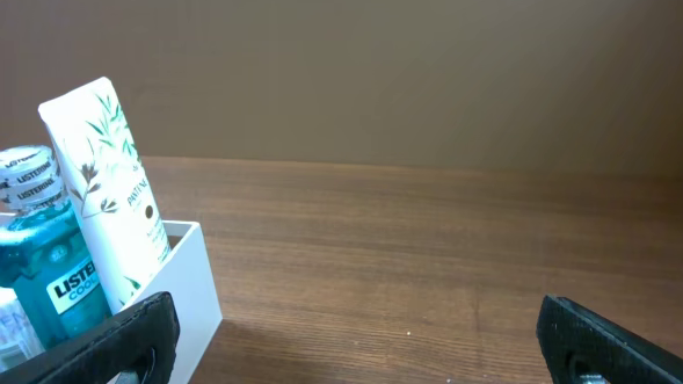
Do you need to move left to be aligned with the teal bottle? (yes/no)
yes
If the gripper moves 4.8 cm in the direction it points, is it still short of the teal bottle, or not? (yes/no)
yes
